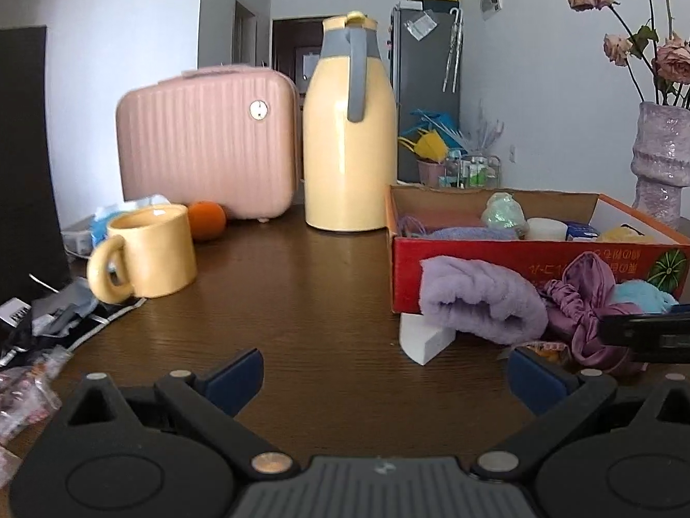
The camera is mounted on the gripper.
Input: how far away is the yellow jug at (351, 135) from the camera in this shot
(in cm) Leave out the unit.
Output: 49.6
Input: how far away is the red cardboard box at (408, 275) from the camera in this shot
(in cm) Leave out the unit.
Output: 31.7
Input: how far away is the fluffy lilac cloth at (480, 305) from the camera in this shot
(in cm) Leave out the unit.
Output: 27.7
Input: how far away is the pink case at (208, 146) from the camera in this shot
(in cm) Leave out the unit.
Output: 52.1
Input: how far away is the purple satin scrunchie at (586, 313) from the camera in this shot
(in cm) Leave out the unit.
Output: 25.8
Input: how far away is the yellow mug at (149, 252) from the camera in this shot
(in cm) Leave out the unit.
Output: 33.2
